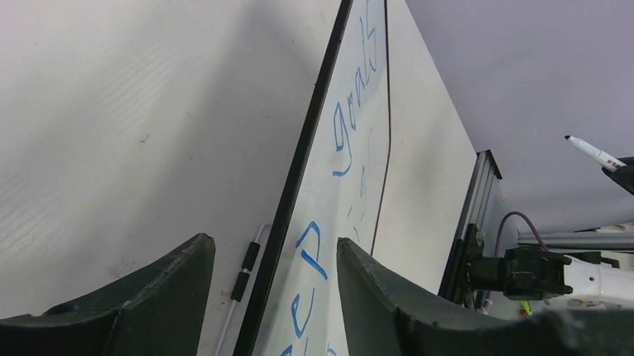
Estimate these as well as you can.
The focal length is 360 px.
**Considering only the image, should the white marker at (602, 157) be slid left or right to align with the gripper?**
left

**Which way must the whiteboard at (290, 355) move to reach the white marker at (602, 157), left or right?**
right

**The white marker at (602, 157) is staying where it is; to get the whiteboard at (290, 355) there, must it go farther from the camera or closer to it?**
farther

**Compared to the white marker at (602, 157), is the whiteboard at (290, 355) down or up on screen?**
down

